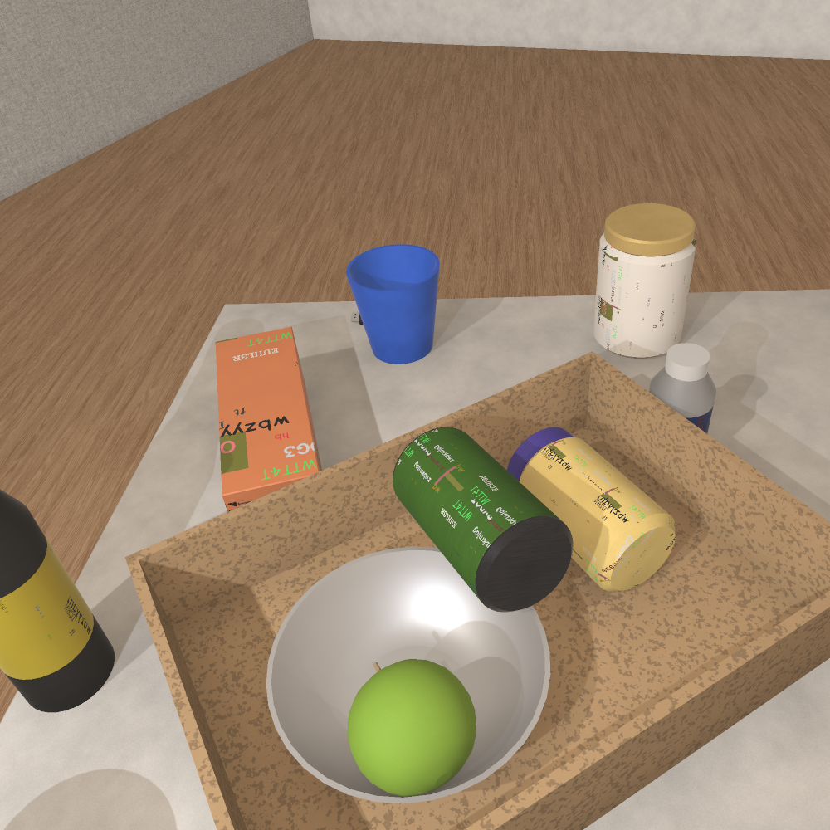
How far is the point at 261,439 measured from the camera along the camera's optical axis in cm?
56.9

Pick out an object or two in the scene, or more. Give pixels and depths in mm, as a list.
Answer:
- can [482,519]: 430 mm

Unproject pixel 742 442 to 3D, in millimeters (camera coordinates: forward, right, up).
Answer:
(621, 269, -23)

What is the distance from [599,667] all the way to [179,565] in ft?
0.921

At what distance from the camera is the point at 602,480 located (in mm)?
508

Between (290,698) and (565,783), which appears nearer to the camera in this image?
(565,783)

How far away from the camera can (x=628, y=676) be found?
47.0cm

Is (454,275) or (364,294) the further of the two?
(454,275)

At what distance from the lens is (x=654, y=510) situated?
487mm

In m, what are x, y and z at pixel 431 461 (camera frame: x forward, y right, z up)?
(0.484, 0.010, -0.029)

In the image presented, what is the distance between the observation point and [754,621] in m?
0.491

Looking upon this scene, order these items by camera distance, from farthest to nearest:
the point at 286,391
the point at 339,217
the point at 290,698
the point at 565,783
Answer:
1. the point at 339,217
2. the point at 286,391
3. the point at 290,698
4. the point at 565,783

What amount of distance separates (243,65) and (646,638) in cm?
398.1

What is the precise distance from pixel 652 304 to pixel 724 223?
1.748 m

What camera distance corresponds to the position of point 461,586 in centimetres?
49.9

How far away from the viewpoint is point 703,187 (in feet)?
7.875

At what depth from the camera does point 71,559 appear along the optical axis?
1441 mm
